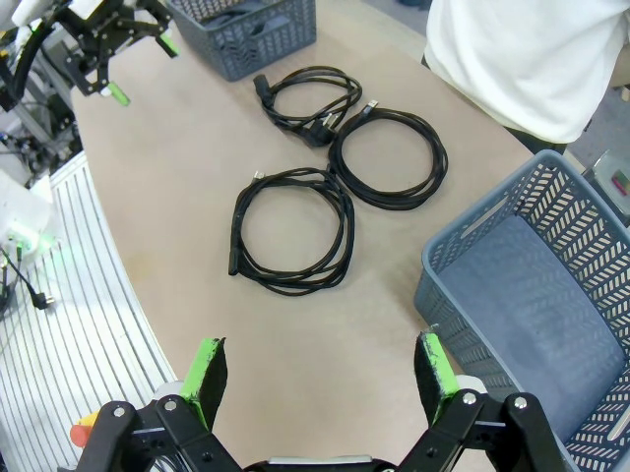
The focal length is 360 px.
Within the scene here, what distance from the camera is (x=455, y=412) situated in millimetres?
85

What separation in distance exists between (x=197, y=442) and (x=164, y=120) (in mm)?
615

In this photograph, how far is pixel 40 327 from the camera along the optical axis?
586 millimetres

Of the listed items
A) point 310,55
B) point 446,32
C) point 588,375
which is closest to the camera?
point 588,375

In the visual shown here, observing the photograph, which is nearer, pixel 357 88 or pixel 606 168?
pixel 357 88

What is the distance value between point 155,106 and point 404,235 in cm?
50.9

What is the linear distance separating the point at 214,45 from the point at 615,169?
1.355m

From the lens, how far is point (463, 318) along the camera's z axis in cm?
27.5

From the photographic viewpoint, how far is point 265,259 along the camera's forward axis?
44.5 cm

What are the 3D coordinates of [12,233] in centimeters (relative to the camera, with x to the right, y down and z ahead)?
(-68.4, -2.2, 59.7)

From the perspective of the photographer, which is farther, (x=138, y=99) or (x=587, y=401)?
(x=138, y=99)

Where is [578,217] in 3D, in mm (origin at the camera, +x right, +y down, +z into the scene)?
(309, -30, 337)

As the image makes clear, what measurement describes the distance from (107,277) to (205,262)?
310 mm

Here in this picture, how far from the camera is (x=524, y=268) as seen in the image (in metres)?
0.401

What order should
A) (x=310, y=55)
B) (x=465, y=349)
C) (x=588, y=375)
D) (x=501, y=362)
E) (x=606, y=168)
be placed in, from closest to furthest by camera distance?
(x=501, y=362) → (x=465, y=349) → (x=588, y=375) → (x=310, y=55) → (x=606, y=168)

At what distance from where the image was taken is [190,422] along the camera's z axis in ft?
0.270

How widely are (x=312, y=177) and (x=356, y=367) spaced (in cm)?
25.9

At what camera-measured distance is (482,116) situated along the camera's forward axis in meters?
0.511

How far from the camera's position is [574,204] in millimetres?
333

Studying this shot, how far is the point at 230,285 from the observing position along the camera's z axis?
435mm

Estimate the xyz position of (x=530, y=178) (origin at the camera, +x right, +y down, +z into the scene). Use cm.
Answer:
(24.7, -7.5, 35.3)

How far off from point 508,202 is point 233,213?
0.351 m

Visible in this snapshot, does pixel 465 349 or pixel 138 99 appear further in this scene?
pixel 138 99
